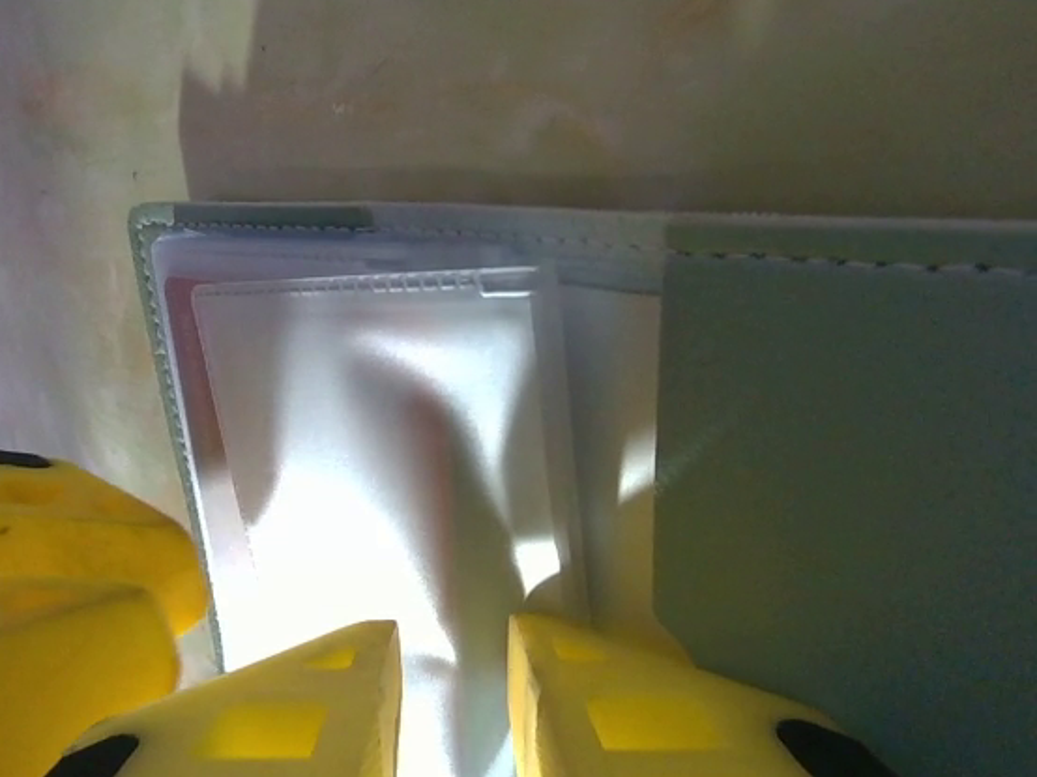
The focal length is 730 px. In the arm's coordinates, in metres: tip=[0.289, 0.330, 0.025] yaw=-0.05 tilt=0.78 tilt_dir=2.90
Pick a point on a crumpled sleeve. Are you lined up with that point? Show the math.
Crumpled sleeve: pixel (401, 459)
Where the gripper would land if lowered vertically: (478, 636)
Offset right in the image ~ -0.011 m
Offset up in the image ~ 0.022 m
Image right, in the arm's axes = (cos(yaw), sin(yaw)) = (cos(-0.05), sin(-0.05)) = (0.999, -0.050)
Image up, in the arm's axes = (-sin(yaw), cos(yaw)) = (0.050, 0.999)
Move = offset right * image right + offset up * image up = -0.011 * (0.999, -0.050) + 0.022 * (0.050, 0.999) = (-0.010, 0.023) m
New position = tip + move = (0.289, 0.330) + (-0.010, 0.023) = (0.279, 0.353) m
Length of the move = sqrt((-0.010)**2 + 0.023**2) = 0.025 m
Lined up (within 0.02 m)? 0.025 >= 0.02, so no
